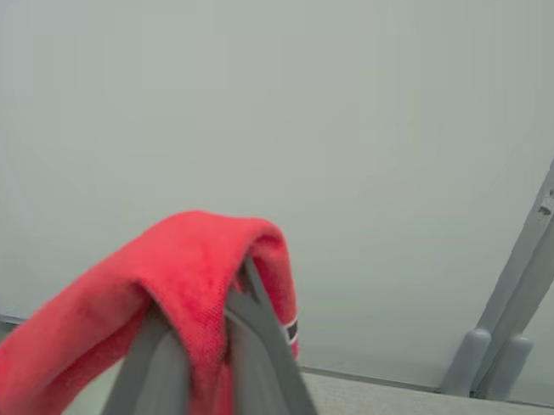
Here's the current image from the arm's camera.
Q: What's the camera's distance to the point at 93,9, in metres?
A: 0.519 m
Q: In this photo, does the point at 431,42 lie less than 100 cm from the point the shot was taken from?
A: yes
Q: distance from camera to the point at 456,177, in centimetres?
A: 61.4 cm
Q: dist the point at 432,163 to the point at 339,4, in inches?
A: 9.5 in
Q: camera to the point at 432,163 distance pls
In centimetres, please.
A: 60.4 cm
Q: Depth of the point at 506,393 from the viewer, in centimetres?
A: 78.7 cm
